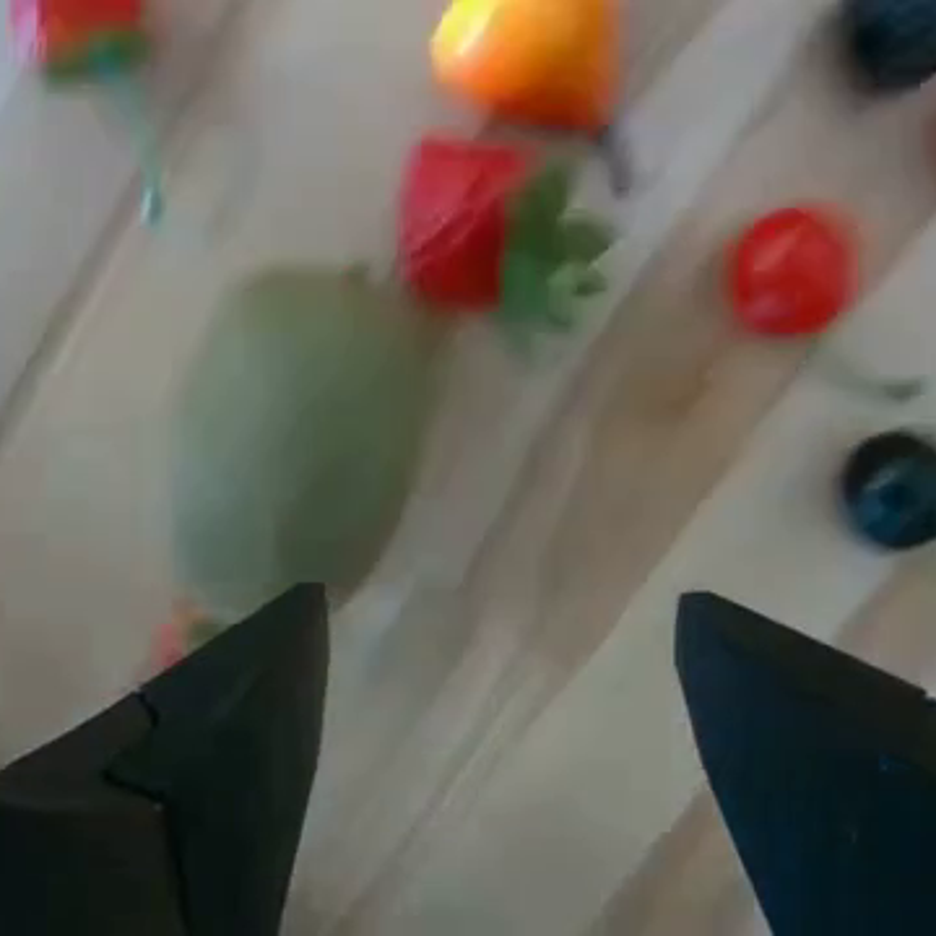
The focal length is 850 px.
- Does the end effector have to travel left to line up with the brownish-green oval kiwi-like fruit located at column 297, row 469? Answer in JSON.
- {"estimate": true}
